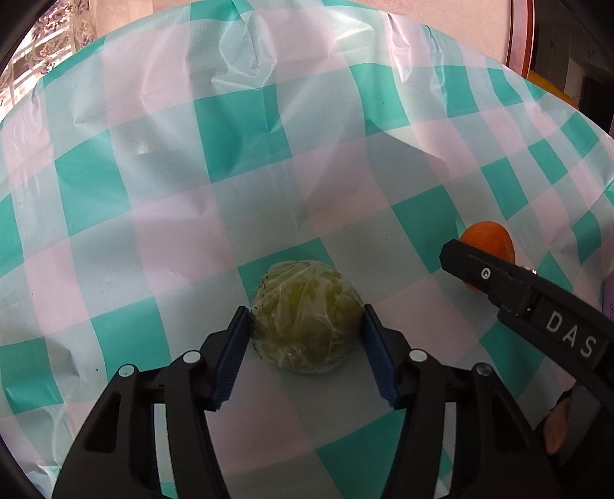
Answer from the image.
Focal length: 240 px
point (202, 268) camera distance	5.3 inches
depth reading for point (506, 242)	3.9 inches
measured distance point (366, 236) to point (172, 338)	5.4 inches
